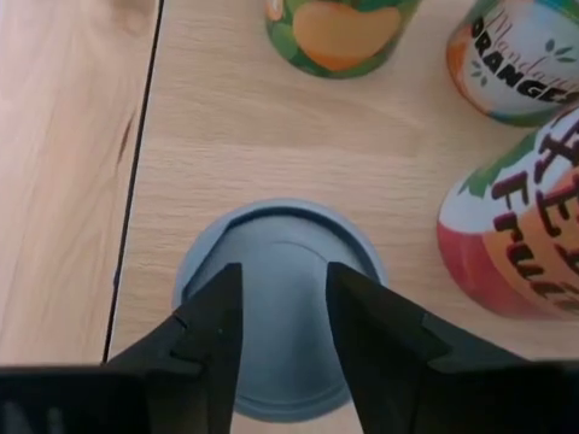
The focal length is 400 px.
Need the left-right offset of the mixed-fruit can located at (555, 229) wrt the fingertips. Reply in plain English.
Centering the tool tip on the mixed-fruit can located at (555, 229) calls for a sideways translation of 6.5 centimetres right.
